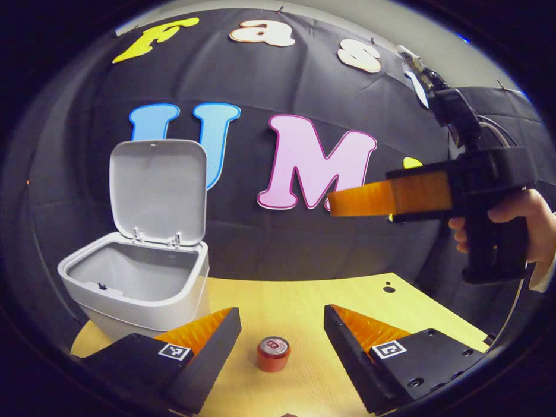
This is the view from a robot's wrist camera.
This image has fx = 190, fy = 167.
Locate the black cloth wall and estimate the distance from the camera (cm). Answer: [288, 246], 63.0 cm
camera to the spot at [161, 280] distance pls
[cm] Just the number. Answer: 35.0
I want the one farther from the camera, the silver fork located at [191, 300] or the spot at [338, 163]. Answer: Not visible
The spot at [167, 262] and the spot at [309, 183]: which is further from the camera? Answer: spot at [309, 183]
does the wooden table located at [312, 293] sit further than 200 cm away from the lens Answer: No
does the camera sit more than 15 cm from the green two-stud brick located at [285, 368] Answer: Not in this picture
